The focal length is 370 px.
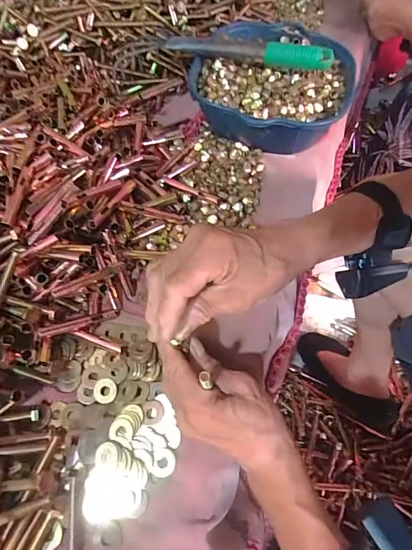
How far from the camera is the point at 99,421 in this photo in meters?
0.37

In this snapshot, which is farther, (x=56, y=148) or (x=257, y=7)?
(x=257, y=7)

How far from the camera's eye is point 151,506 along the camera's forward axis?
336 millimetres

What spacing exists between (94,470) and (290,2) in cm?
93.3

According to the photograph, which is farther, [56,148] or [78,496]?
[56,148]

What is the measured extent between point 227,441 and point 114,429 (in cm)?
11.6

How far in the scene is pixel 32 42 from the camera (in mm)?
643

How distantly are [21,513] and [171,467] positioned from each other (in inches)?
5.15

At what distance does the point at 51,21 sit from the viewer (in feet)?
2.06

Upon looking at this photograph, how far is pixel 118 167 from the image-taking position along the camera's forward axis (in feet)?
1.57

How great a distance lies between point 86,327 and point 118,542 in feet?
0.68

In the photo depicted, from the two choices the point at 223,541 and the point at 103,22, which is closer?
the point at 223,541

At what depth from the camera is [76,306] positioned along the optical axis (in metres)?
0.44

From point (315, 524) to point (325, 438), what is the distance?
0.48 m

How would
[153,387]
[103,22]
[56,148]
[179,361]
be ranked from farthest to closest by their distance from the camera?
[103,22] > [56,148] > [153,387] > [179,361]

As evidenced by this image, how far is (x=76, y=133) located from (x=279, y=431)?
42.7 cm

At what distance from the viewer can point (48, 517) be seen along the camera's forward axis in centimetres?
31.7

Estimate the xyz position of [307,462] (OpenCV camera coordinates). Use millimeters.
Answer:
(186, 342, 675)

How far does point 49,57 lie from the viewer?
621mm

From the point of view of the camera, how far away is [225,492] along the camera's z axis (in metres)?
0.35

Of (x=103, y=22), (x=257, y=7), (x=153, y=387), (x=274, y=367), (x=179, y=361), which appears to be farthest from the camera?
(x=257, y=7)

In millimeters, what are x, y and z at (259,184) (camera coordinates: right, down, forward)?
(75, -127, 520)

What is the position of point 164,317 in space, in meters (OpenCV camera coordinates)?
(-0.031, 0.031, 0.275)
